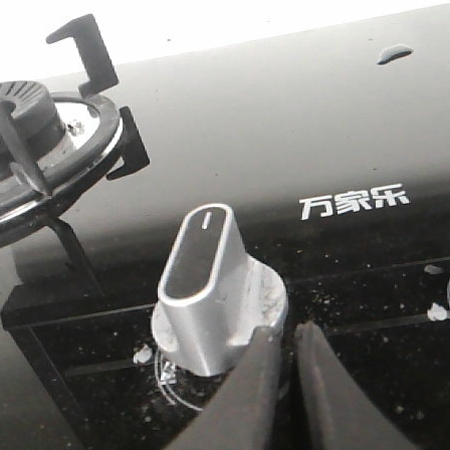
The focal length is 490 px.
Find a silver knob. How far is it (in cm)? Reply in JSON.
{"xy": [218, 293], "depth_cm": 13.5}
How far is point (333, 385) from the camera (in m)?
0.078
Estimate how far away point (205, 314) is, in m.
0.133
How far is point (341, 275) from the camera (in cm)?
18.3
